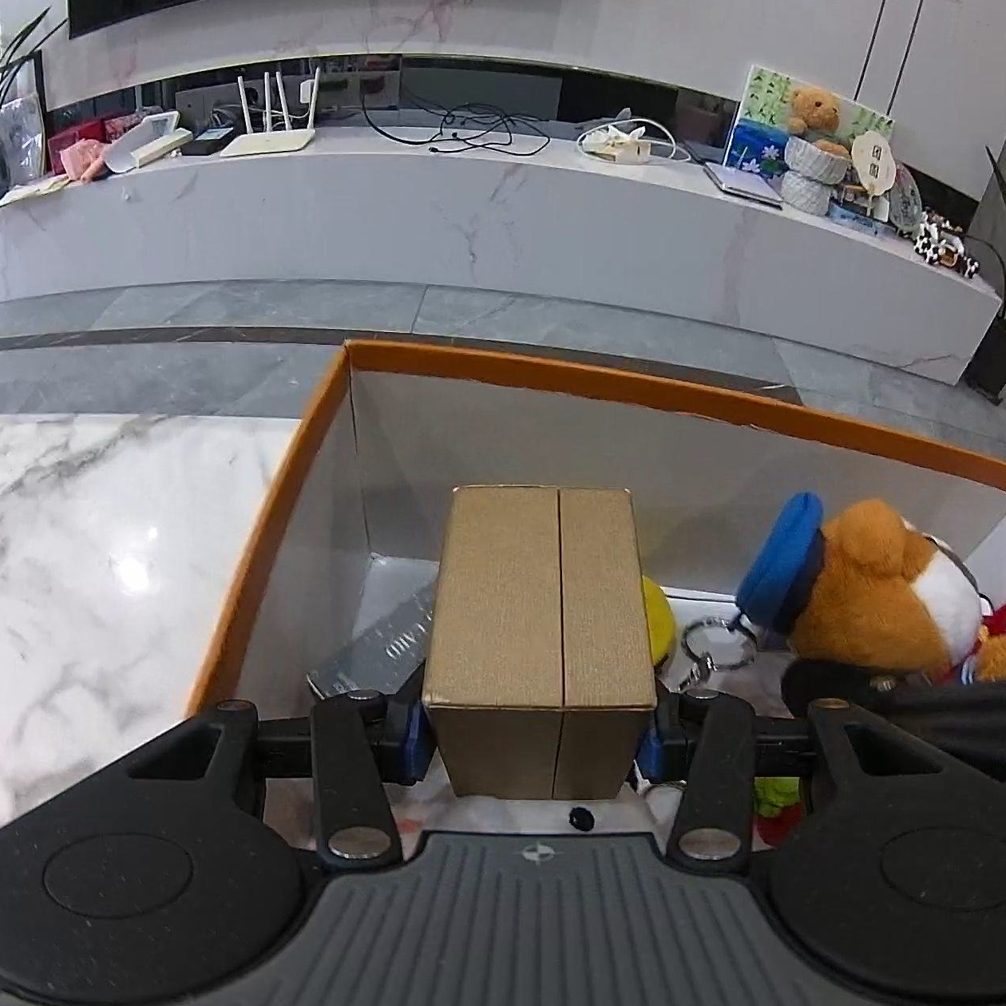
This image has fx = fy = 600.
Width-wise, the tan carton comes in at 4 centimetres.
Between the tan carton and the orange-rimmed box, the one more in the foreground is the tan carton.
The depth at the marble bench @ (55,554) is 23 centimetres.
